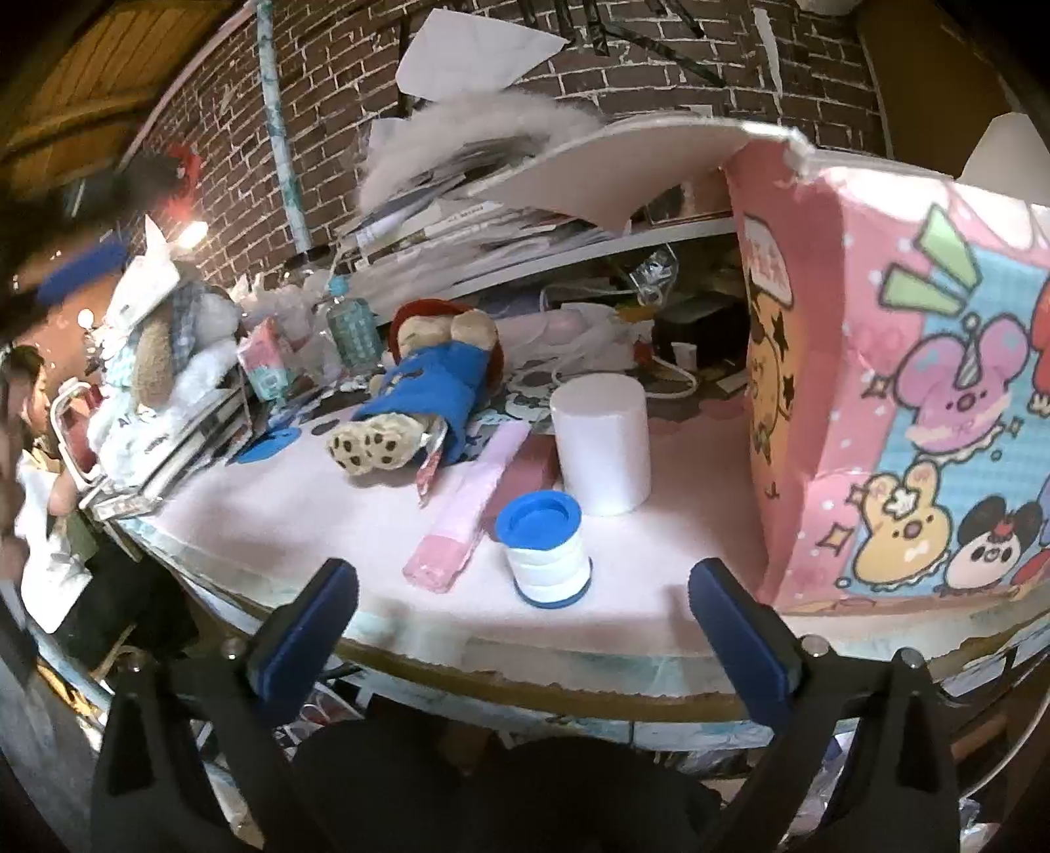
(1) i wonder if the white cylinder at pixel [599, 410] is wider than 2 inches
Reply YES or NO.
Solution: NO.
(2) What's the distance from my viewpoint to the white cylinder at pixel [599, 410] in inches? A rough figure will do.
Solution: 6 inches.
